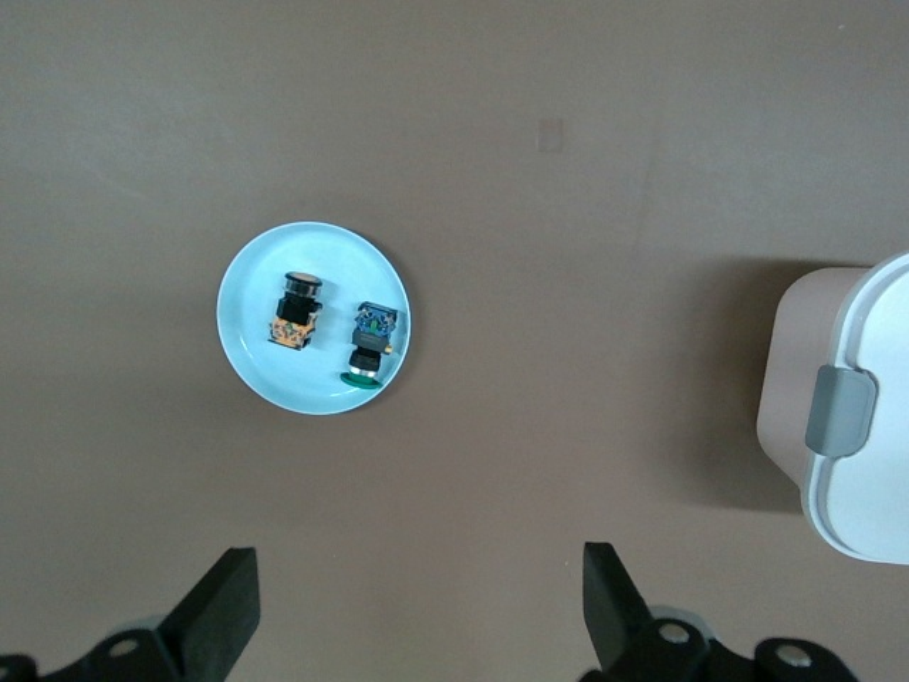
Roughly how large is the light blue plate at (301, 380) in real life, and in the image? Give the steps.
Physical size: about 18.3 cm
Opposite edges: (226, 274), (400, 361)
Size in the image = sqrt((400 - 226)^2 + (361 - 274)^2) = 195 px
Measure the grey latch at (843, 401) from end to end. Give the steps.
Physical size: about 6.3 cm
Opposite edges: (833, 456), (850, 369)
Size in the image = sqrt((850 - 833)^2 + (456 - 369)^2) = 89 px
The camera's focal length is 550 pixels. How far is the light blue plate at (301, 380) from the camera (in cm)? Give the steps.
Distance from the camera = focal length * physical size / size in the image = 550 * 18.3 / 195 = 51.6 cm
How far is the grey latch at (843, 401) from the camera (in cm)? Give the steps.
Distance from the camera = focal length * physical size / size in the image = 550 * 6.3 / 89 = 38.9 cm
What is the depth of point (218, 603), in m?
0.12
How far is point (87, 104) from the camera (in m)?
0.50
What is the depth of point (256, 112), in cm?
49.9
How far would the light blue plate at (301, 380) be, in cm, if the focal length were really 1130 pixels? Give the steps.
Distance from the camera = focal length * physical size / size in the image = 1130 * 18.3 / 195 = 106.0 cm
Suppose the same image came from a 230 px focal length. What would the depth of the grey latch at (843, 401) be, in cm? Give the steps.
Distance from the camera = focal length * physical size / size in the image = 230 * 6.3 / 89 = 16.3 cm
